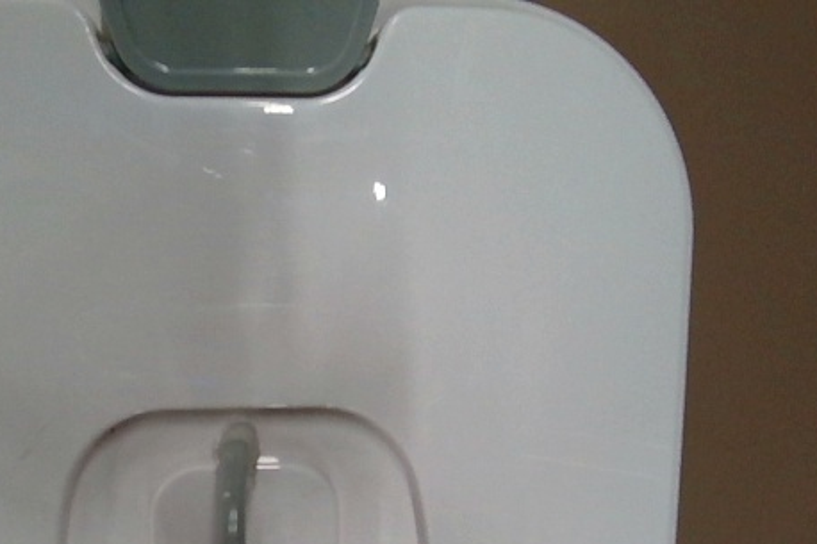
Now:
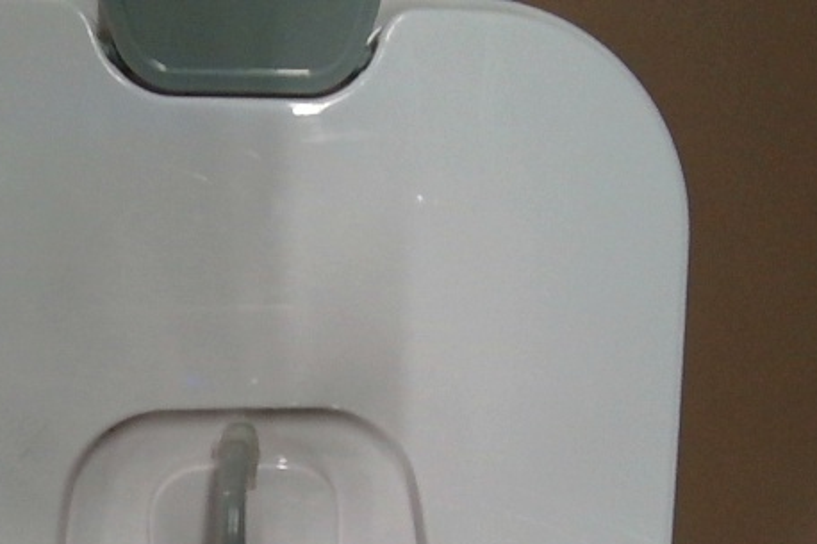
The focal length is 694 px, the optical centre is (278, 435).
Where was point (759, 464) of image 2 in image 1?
out of view
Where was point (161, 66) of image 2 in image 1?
moved
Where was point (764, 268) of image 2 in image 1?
out of view
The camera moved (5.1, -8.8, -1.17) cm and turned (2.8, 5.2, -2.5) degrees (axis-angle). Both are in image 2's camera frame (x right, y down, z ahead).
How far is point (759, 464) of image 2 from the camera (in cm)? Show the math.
In image 1: out of view, so can't triangulate
Estimated depth ≈ 42.2 cm
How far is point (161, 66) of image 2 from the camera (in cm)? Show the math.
In image 1: it moved, so can't triangulate
Estimated depth ≈ 15.7 cm
